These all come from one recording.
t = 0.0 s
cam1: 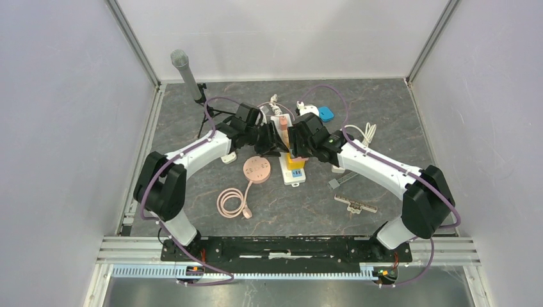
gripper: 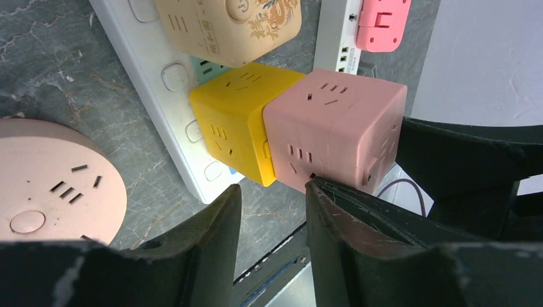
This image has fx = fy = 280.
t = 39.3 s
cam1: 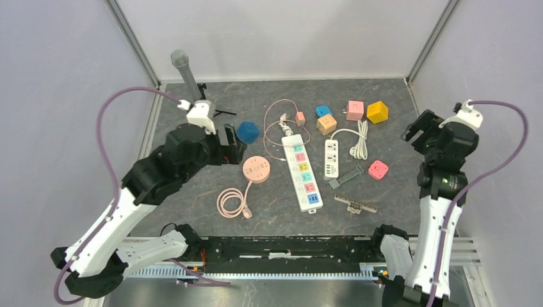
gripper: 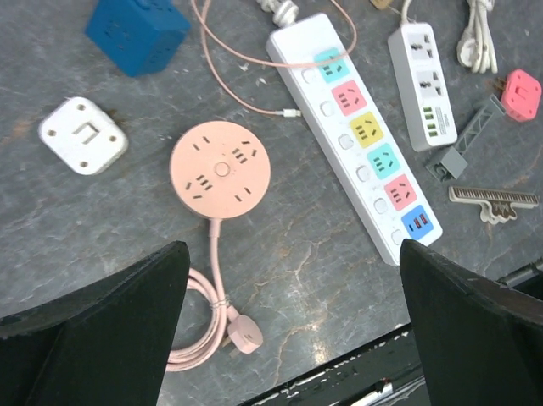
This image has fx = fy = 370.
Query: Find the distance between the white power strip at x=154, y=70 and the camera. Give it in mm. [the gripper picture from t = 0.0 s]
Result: Approx. 164 mm.
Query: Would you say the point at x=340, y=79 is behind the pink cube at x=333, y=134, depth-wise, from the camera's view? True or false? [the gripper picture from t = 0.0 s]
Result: True.
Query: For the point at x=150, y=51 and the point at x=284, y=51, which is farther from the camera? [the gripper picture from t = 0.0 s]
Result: The point at x=284, y=51.
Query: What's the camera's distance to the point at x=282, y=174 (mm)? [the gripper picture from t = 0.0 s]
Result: Approx. 177 mm.
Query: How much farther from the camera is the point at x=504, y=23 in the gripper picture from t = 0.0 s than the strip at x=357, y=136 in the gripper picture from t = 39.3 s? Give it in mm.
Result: 85 mm.
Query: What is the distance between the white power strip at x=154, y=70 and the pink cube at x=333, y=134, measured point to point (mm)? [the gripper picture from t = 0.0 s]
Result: Approx. 112 mm.
